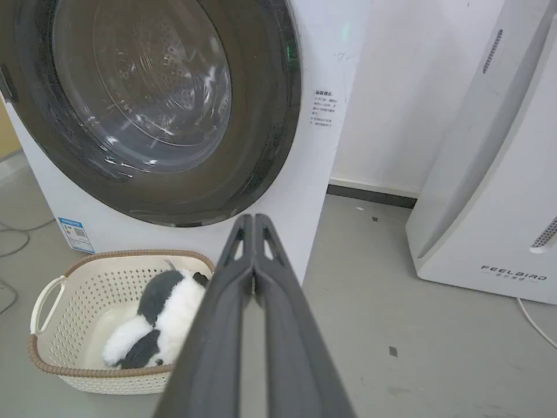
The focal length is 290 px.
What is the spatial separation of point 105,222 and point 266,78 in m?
0.49

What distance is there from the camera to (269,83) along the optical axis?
0.34m

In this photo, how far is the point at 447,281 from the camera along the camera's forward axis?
0.77m

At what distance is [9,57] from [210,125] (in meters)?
0.33

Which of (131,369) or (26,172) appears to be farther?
(26,172)

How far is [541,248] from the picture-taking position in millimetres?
637

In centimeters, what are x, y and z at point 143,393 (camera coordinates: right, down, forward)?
(-24.7, 33.9, 49.5)

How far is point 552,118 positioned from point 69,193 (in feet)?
2.94

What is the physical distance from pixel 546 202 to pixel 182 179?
0.67 meters

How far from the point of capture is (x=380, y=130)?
89.4cm

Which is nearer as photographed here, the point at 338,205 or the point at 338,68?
the point at 338,68

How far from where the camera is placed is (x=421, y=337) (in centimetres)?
66.0

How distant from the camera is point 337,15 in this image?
0.32 m

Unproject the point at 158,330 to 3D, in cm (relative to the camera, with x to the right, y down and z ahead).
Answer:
(-20.6, 20.9, 47.2)

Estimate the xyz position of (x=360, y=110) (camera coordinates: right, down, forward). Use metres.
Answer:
(0.241, -0.293, 0.868)

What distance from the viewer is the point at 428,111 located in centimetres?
84.0

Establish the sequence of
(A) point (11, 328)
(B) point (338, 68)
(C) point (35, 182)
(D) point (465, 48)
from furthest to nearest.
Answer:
1. (C) point (35, 182)
2. (D) point (465, 48)
3. (A) point (11, 328)
4. (B) point (338, 68)

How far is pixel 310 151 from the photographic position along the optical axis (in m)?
0.42

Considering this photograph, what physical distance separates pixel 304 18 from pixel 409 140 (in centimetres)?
67.5

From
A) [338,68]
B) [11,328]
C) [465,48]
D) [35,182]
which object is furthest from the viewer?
[35,182]

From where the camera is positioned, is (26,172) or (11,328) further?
(26,172)

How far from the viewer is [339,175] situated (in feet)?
3.31

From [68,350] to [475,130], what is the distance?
2.914ft
